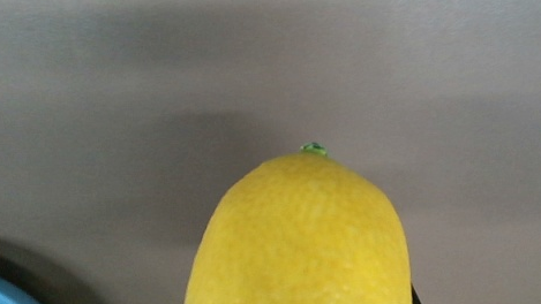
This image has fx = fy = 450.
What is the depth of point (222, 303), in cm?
9.4
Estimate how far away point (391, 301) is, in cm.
9.8
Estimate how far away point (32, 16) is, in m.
0.224
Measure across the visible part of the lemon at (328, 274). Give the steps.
Real size ≈ 5.2 cm
Edge pixels: (190, 274), (410, 274)
Size in pixels = 410 - 190 = 220 px
